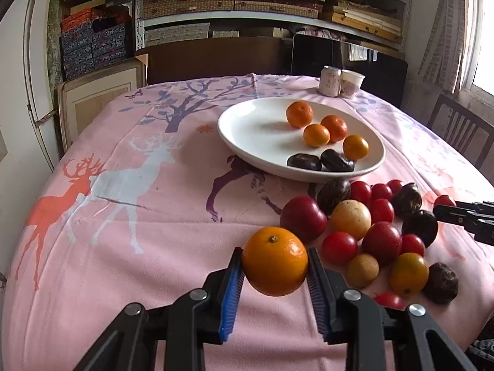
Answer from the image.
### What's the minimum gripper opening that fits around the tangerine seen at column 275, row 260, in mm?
32 mm

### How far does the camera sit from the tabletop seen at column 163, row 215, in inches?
8.2 in

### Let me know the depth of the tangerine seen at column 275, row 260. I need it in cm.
9.6 cm

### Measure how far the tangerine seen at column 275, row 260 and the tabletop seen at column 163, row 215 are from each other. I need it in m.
0.161 m

